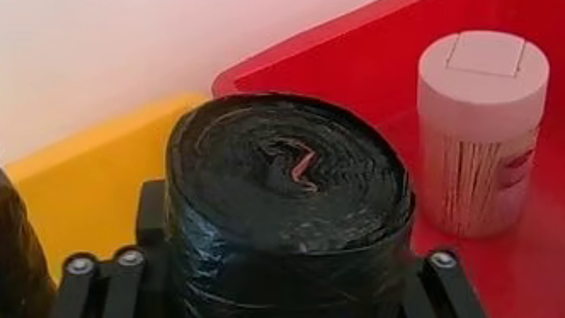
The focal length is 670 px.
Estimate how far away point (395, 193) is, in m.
0.131
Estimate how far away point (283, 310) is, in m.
0.123
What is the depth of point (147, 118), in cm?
34.1
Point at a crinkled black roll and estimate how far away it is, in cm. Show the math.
Pixel: (291, 201)
Opposite edges: (167, 219), (412, 219)
Span in the image = 412 - 167 = 245 px
True span: about 4.7 cm
Distance from the camera = focal length * true span / span in the image = 670 * 4.7 / 245 = 12.9 cm
